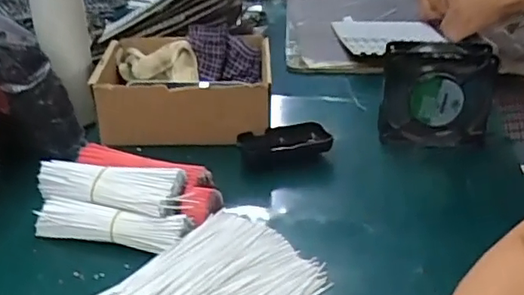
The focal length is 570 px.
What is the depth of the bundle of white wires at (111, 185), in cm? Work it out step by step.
Opposite edges: (37, 179), (184, 190)
Real span ≈ 14.7 cm
Span in pixels = √((184 − 37)² + (190 − 179)²) = 147 px
Distance from the camera = focal length × real span ÷ span in pixels = 570 × 14.7 ÷ 147 = 57.0 cm
